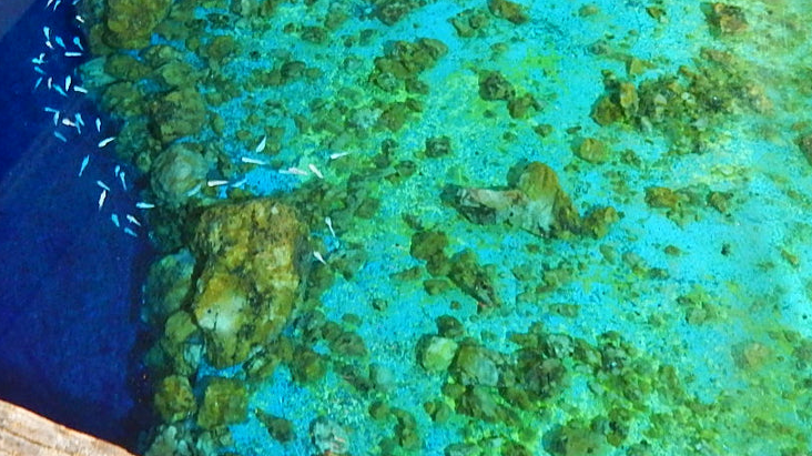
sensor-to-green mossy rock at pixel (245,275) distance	12.1 inches
